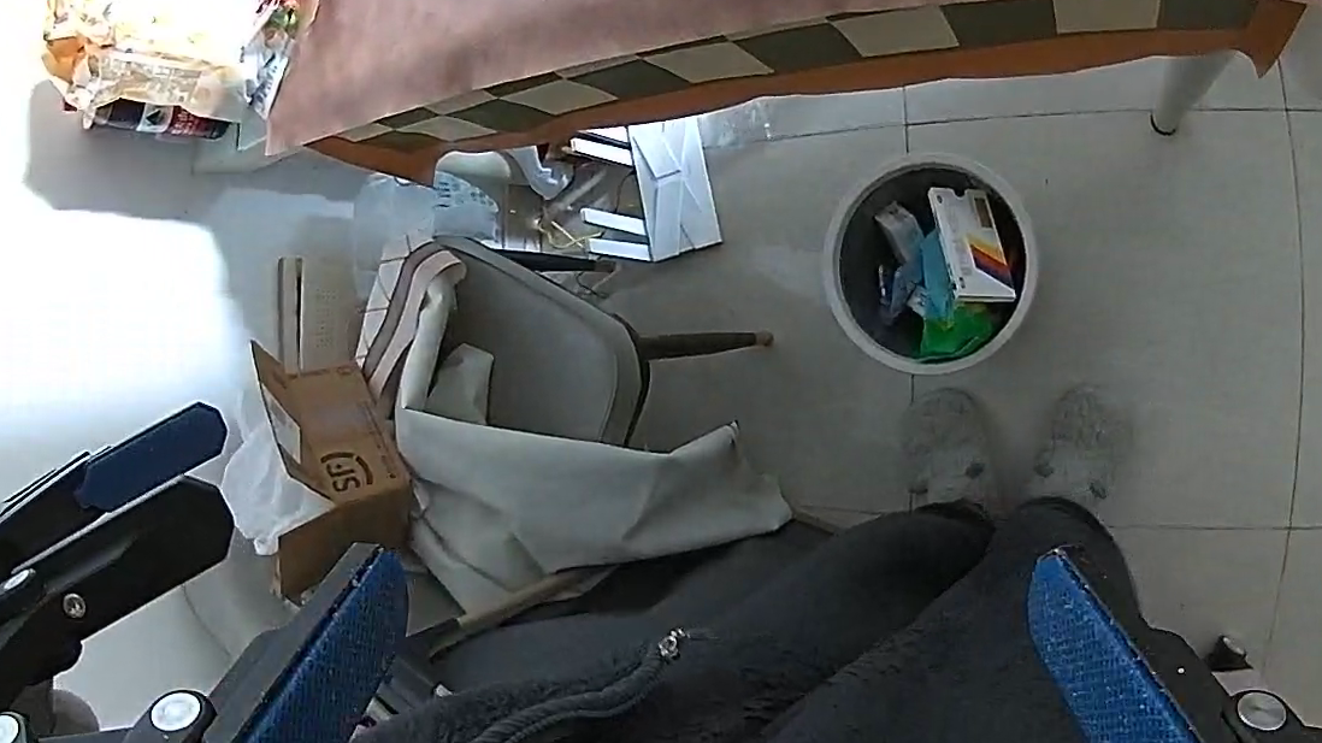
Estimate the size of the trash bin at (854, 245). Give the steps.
Physical size ≈ 25.1 cm
Edges: (868, 178), (994, 351)
Size in pixels = √((994 - 868)² + (351 - 178)²) = 214 px
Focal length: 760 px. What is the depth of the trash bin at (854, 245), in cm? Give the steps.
Distance = focal length · physical size / size in pixels = 760 · 25.1 / 214 = 89.1 cm
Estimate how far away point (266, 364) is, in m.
0.745
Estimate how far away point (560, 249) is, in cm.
135.5
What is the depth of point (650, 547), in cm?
91.9
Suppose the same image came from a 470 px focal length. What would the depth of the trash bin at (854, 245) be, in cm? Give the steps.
Distance = focal length · physical size / size in pixels = 470 · 25.1 / 214 = 55.1 cm
